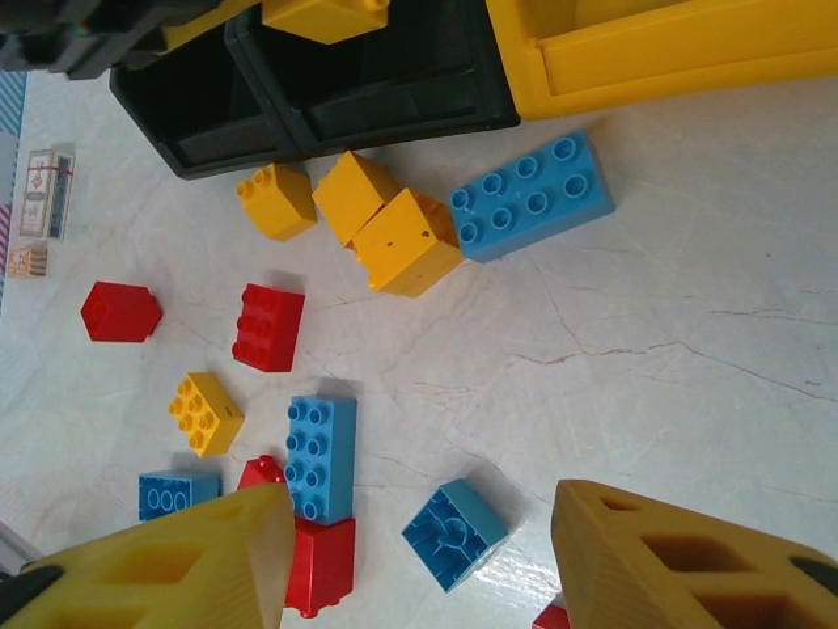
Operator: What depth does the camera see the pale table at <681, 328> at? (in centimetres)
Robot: 19 centimetres
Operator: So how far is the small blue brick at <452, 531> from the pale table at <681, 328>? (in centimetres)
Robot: 13 centimetres
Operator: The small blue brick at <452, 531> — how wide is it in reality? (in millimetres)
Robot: 39 millimetres
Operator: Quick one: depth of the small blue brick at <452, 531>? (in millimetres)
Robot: 228 millimetres
